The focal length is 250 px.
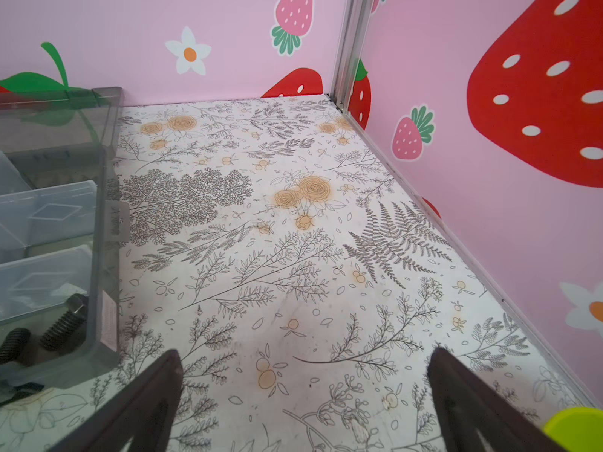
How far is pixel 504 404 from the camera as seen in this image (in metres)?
0.067

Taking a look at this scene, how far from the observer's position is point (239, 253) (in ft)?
0.828

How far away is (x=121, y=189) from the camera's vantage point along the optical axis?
0.935ft

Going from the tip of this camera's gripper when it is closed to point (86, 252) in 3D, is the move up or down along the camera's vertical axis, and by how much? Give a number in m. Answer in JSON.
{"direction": "up", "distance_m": 0.031}

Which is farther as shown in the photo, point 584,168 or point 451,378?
point 584,168

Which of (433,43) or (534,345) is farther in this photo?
(433,43)

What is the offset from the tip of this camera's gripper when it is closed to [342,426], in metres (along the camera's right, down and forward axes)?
(0.028, 0.082, 0.083)

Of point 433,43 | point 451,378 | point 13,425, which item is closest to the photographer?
point 451,378

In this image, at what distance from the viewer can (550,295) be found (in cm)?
26.2

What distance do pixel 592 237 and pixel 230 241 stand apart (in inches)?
13.07

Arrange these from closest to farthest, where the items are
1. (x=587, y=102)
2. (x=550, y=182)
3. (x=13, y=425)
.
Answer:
(x=13, y=425) → (x=587, y=102) → (x=550, y=182)

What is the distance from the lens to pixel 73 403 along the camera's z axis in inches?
6.70

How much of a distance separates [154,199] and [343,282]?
0.721 ft

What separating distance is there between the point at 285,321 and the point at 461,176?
0.923ft

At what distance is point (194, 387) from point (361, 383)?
0.401 ft

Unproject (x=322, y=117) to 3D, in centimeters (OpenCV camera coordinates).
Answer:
(3.5, -17.4, 43.1)

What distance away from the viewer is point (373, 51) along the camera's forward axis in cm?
43.2

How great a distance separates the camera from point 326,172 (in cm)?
34.2

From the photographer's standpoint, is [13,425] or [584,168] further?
[584,168]

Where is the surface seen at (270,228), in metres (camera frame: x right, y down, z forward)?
(-0.033, 0.003, 0.275)

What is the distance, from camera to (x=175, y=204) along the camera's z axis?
28.0 centimetres

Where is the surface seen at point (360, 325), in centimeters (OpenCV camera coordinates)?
(5.2, 8.1, 22.2)

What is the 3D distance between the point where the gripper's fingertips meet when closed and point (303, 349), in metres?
0.119

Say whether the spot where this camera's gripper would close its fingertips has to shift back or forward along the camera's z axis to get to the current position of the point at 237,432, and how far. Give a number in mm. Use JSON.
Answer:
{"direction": "forward", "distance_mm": 75}

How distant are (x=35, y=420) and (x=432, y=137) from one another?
46.1 centimetres

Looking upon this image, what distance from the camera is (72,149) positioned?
24.7cm
